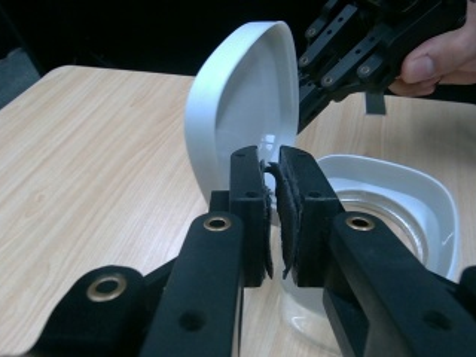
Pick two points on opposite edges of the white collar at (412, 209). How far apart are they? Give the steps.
Actual size ≈ 12.3 cm
Endpoints: (337, 155), (459, 243)
Size in pixels = √((459 - 337)² + (243 - 155)²) = 150 px
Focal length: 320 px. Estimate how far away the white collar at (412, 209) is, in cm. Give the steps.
Depth = focal length · actual size / size in pixels = 320 · 12.3 / 150 = 26.2 cm
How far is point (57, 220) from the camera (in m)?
0.303
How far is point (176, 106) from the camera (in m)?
0.408
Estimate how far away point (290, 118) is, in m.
0.198
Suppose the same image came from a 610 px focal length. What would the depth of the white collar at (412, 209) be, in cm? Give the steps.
Depth = focal length · actual size / size in pixels = 610 · 12.3 / 150 = 50.0 cm
